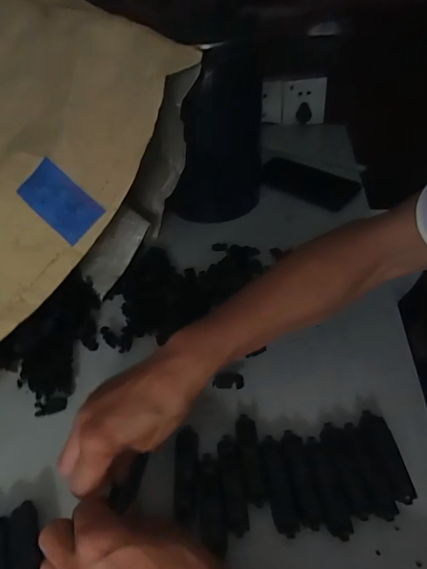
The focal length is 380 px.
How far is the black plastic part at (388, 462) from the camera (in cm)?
31.9
